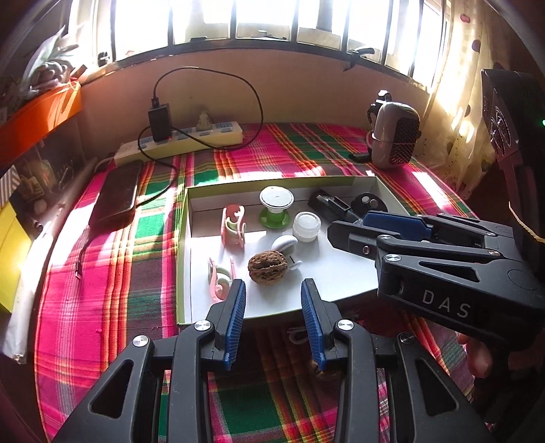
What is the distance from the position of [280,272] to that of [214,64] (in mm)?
447

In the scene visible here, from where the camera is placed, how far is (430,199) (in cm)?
30.2

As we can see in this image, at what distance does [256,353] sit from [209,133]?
360 mm

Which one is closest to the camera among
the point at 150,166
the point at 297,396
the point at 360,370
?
the point at 360,370

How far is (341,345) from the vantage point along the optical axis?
6.9cm

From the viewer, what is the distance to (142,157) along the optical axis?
312 mm

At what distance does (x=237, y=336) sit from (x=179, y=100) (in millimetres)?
483

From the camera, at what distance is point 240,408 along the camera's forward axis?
10.7 cm

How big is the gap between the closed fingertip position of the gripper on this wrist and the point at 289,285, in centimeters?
5.2

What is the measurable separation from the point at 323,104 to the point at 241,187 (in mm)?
409

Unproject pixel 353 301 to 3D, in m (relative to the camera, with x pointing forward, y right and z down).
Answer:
(0.144, 0.061, 0.052)

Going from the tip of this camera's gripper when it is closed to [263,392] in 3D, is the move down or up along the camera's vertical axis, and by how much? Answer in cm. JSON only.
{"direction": "down", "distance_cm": 7.9}

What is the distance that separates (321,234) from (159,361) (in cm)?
19.3

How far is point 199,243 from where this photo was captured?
0.656ft

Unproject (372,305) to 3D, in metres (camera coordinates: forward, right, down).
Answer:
(0.167, 0.090, 0.066)

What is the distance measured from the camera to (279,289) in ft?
0.574

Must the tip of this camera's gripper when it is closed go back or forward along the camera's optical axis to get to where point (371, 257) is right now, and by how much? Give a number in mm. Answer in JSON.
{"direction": "back", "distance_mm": 24}

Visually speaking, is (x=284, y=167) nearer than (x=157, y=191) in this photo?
No

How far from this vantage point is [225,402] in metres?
0.109

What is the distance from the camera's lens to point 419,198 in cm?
29.9

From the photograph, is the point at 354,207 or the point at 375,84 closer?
the point at 354,207

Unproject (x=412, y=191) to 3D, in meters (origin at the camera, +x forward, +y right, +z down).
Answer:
(0.311, 0.251, -0.072)

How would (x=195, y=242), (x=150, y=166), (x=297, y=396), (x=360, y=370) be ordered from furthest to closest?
(x=150, y=166) > (x=195, y=242) > (x=297, y=396) > (x=360, y=370)

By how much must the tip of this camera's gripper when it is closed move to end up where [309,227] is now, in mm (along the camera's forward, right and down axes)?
(72, 36, -39)

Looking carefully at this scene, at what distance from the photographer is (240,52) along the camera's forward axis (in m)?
0.327

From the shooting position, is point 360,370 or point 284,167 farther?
point 284,167

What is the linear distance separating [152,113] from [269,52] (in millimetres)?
285
